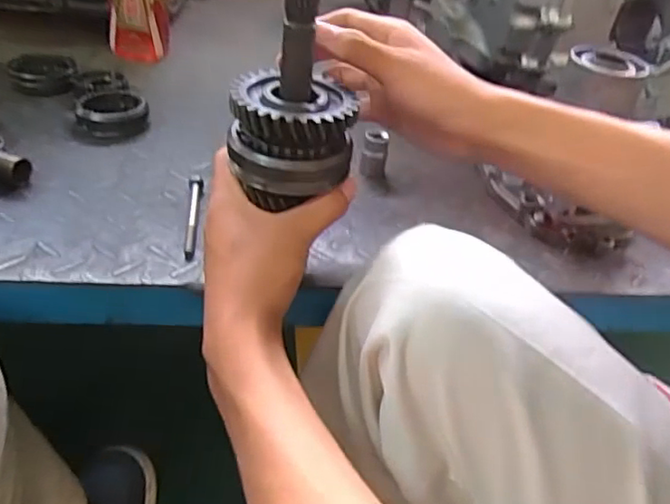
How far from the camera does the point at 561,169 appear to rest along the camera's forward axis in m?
0.39

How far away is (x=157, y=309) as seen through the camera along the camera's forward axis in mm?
418

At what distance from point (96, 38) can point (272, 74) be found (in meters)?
0.55

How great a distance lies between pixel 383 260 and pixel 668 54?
55.9 cm

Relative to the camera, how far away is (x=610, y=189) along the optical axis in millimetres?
377

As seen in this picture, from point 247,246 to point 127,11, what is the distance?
49.2 centimetres

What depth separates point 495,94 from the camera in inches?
15.01

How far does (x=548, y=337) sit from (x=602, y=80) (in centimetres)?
26.3

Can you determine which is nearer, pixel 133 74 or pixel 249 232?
pixel 249 232

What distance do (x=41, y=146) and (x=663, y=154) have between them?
1.692 feet

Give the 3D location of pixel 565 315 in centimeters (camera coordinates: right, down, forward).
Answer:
(12.8, 3.5, 32.5)

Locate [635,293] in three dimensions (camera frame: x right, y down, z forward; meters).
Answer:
(0.237, 0.032, 0.462)

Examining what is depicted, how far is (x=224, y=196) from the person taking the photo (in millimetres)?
379

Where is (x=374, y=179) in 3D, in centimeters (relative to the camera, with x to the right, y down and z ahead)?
(3.7, -6.8, 55.6)

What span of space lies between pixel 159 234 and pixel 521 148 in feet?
0.90

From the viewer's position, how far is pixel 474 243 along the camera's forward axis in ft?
1.14

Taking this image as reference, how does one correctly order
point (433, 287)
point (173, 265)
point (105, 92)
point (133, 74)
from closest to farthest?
point (433, 287)
point (173, 265)
point (105, 92)
point (133, 74)

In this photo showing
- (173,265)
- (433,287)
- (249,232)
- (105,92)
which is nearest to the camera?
(433,287)

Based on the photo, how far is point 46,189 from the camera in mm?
490

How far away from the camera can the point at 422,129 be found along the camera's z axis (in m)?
0.40

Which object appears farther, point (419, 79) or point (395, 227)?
point (395, 227)

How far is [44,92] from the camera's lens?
0.64 m

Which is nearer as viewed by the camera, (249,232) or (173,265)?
(249,232)
